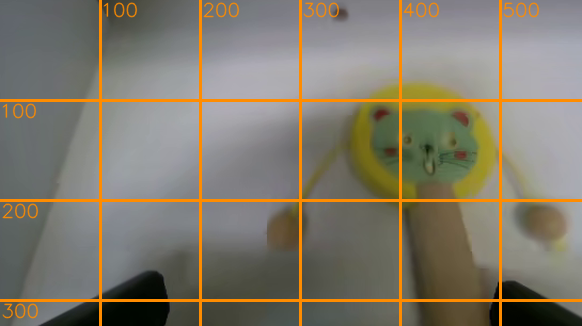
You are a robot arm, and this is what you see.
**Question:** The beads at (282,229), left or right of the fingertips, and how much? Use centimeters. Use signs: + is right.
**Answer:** -1.8

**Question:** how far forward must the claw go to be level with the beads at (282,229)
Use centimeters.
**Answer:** 2.4

